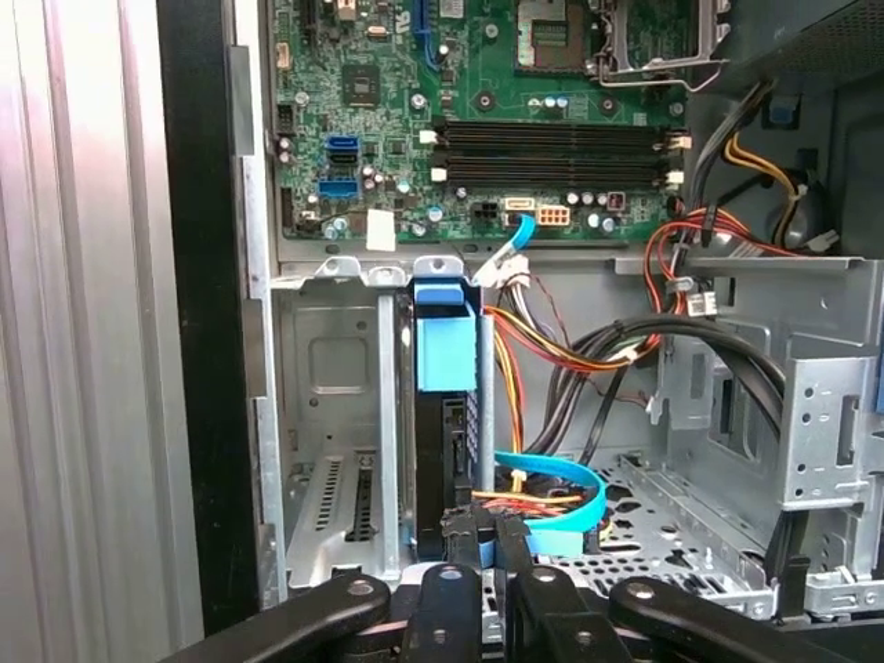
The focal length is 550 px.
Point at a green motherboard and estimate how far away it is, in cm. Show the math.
Pixel: (456, 116)
Endpoints: (275, 120), (683, 120)
Apparent size = 683 − 275 = 408 px
Physical size ≈ 24.9 cm
Depth = focal length × physical size ÷ apparent size = 550 × 24.9 ÷ 408 = 33.6 cm
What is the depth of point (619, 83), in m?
0.33
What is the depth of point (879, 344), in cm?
21.3
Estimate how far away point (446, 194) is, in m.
0.33
